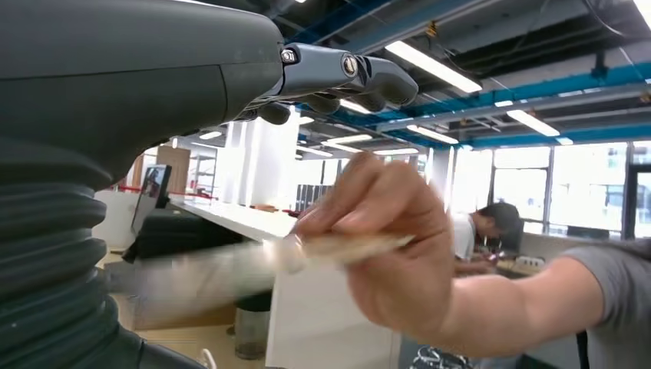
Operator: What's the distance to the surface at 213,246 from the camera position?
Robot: It's about 68.7 centimeters away.
